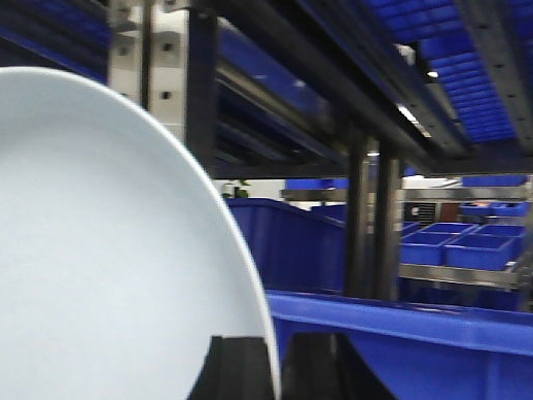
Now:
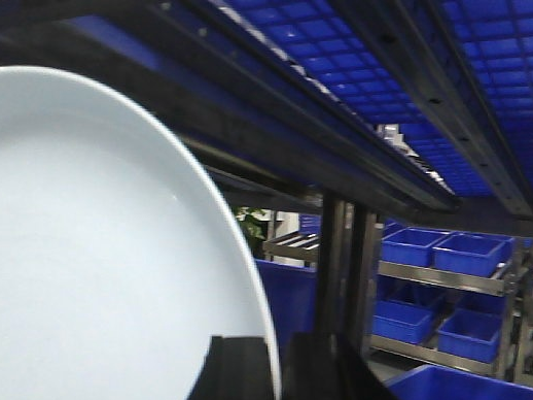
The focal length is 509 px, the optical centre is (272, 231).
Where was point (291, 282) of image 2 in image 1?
[311, 239]
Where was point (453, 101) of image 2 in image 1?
out of view
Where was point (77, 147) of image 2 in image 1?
moved
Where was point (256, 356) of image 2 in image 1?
on the gripper
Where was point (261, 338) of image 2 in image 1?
on the gripper
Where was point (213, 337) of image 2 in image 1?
on the gripper
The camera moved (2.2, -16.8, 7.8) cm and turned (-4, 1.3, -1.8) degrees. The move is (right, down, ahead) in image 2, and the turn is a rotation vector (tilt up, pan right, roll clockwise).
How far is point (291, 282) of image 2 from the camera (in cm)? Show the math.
Same point in image 1: (311, 239)
Lens distortion: small
Corrected for the turn = (311, 239) rotated by (4, -1.3, 1.8) degrees = (300, 204)
Disparity in y = 204 - 282 = -78 px
Pixels from centre = 204 - 231 = -27 px
Depth = (focal length * move down - pixels from centre * move ahead) / disparity = (509 * (-16.8) - (-27) * 7.8) / (-78) = (-8551.2 - (-210.6)) / (-78) = -8340.6 / (-78) = 106.9 cm
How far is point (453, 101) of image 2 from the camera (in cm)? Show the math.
Same point in image 1: out of view, so can't triangulate
Depth by eye: about 43.9 cm
